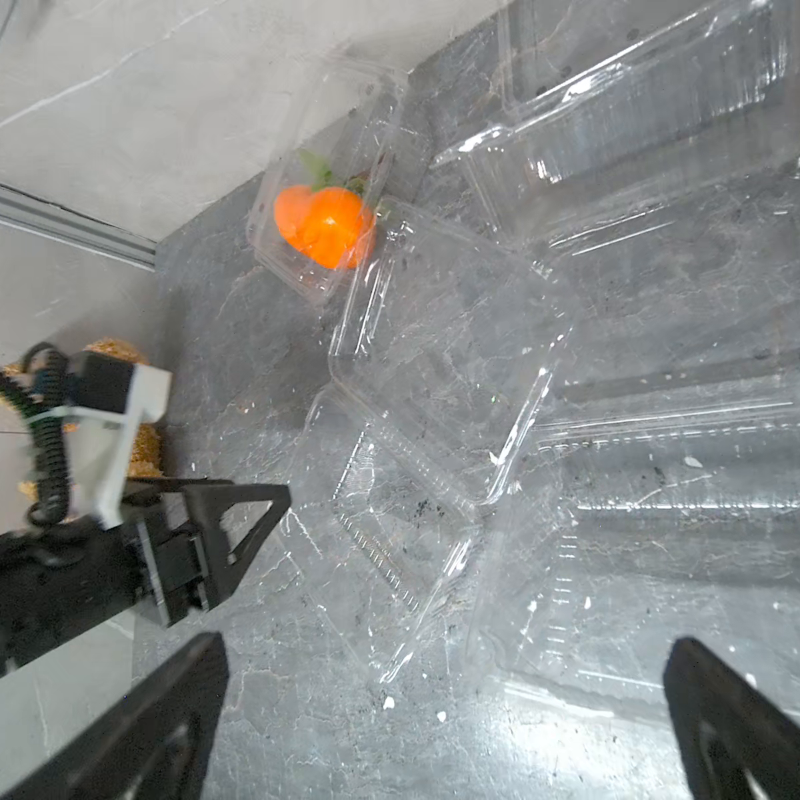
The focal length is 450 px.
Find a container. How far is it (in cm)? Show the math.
Position in the image: (445, 351)
Opposite edges: (400, 440), (492, 242)
Size in pixels = √((492 - 400)² + (440 - 242)²) = 218 px
True size ≈ 16.3 cm
Distance from the camera = focal length × true size / size in pixels = 450 × 16.3 / 218 = 33.6 cm
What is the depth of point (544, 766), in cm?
28.2
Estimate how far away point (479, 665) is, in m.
0.314
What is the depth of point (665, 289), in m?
0.268
